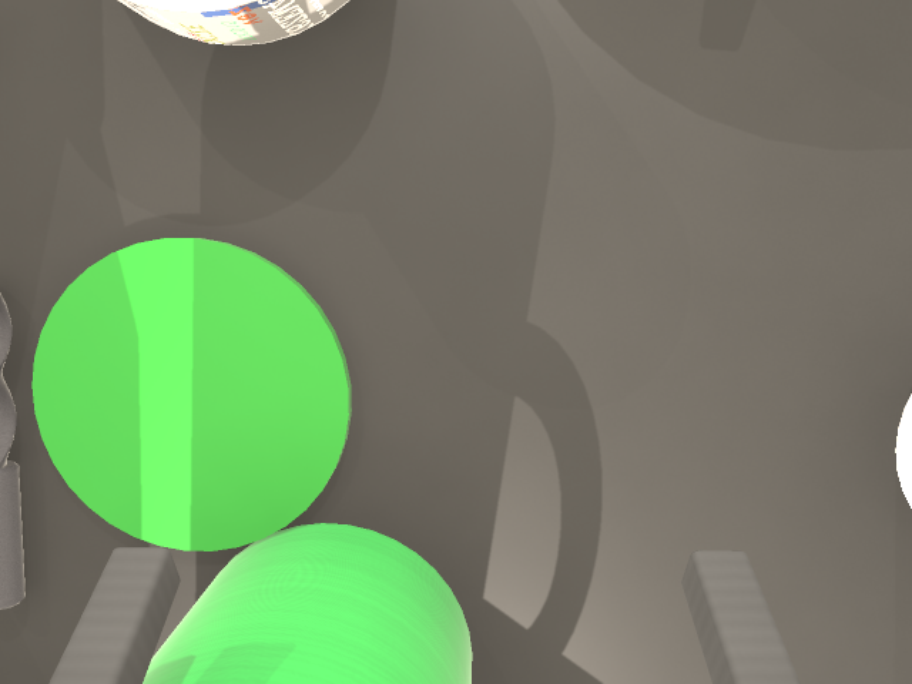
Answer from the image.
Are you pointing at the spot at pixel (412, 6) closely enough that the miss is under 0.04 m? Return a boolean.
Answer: false
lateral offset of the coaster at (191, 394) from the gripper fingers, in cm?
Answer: 6.6 cm left
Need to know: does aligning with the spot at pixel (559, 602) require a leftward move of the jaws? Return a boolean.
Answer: false
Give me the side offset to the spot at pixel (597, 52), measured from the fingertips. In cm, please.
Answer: 3.9 cm right
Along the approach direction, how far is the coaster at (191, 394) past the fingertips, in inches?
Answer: roughly 2.7 in
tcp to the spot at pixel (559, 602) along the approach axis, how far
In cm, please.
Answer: roughly 4.1 cm
